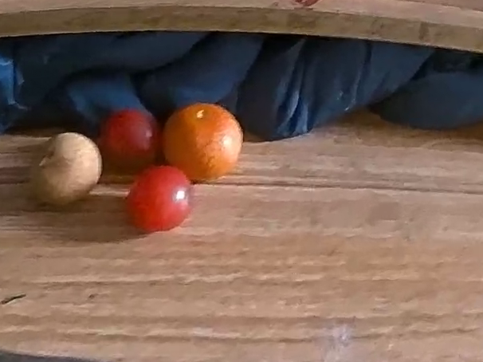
Q1. Can the hand, opened 0.05 m, get around the small orange @ (199,138)? Return a boolean.
A1. true

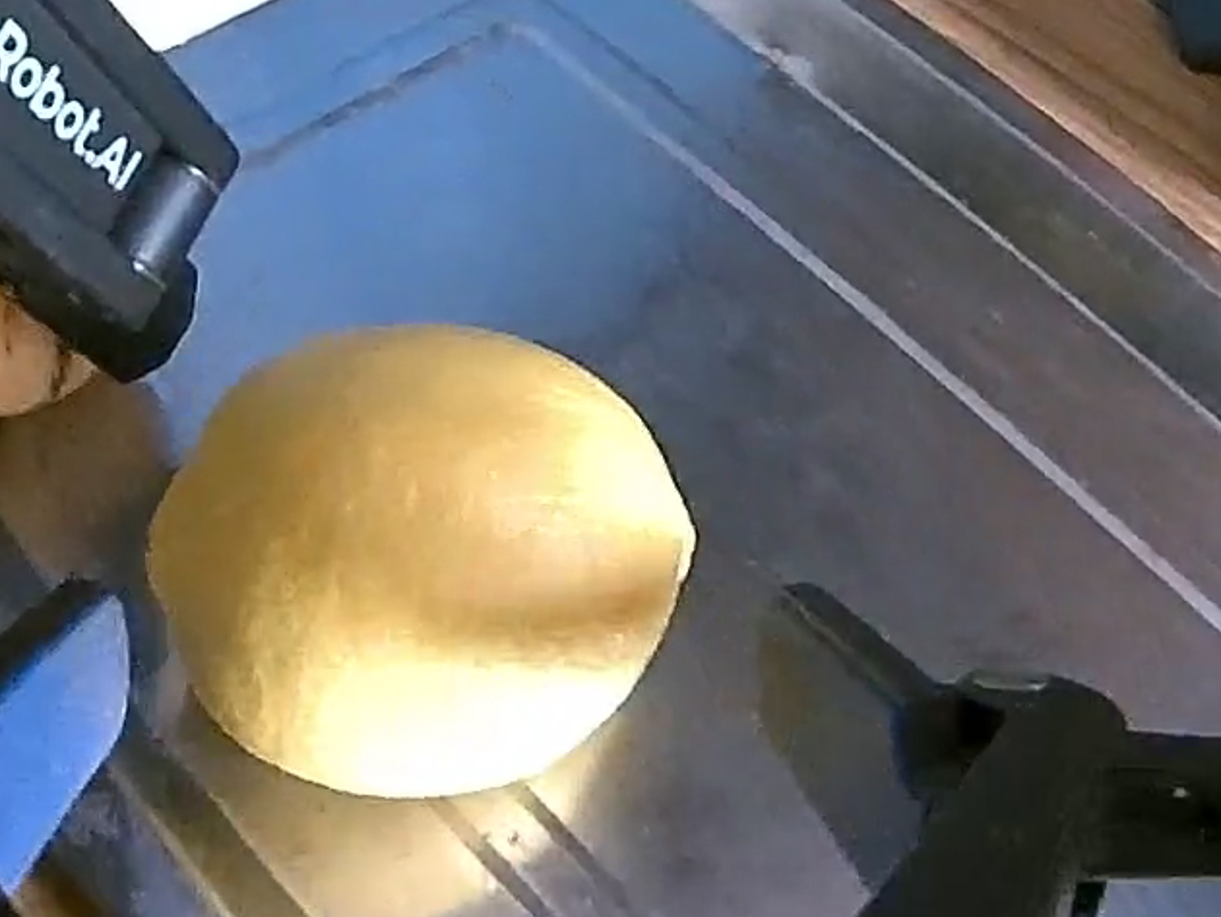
Q2. Can the hand, opened 0.06 m, get around the yellowish fruit @ (419,551)? Return a boolean.
A2. true

